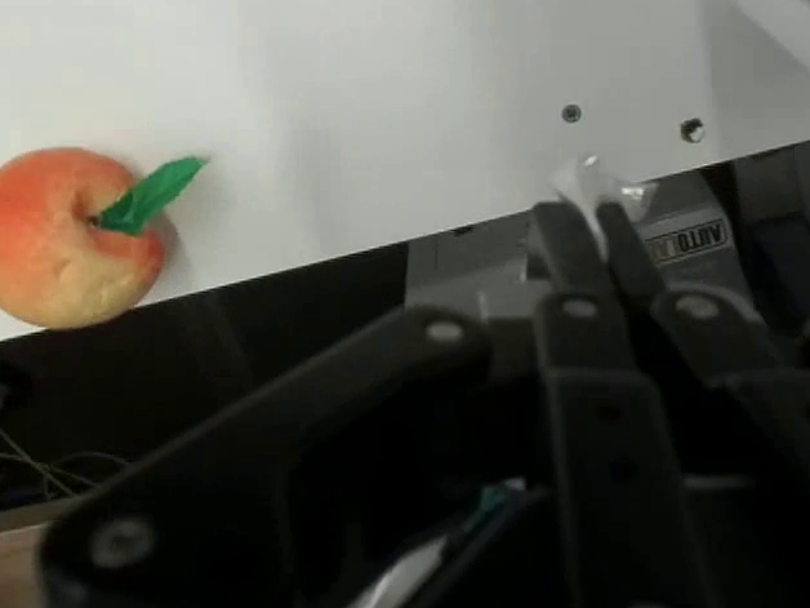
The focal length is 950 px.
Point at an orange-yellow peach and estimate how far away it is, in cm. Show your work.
Pixel: (56, 269)
Edges: (23, 155), (91, 323)
Size in the image = √((91 - 23)² + (323 - 155)²) = 181 px
Physical size ≈ 7.2 cm
Depth = focal length · physical size / size in the image = 950 · 7.2 / 181 = 37.8 cm
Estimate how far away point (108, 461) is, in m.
1.426
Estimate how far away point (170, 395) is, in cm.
136.9
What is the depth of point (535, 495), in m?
0.095
